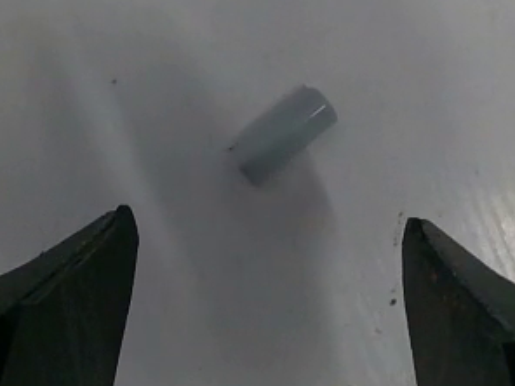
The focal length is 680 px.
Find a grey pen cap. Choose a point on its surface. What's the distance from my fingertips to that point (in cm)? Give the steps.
Where the fingertips would meet: pixel (269, 233), depth ~ 14.9 cm
Grey pen cap: pixel (282, 134), depth ~ 19.3 cm
Ahead = object depth - fingertip depth = 19.3 - 14.9 = 4.4 cm
Right of the fingertips ~ 0.2 cm
Down from the fingertips ~ -2.3 cm
Distance = sqrt(ahead**2 + right**2 + down**2) = sqrt(4.4**2 + 0.2**2 + (-2.3)**2) = 5.0 cm
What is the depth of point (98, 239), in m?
0.125
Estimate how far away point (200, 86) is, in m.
0.194
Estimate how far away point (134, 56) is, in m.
0.193
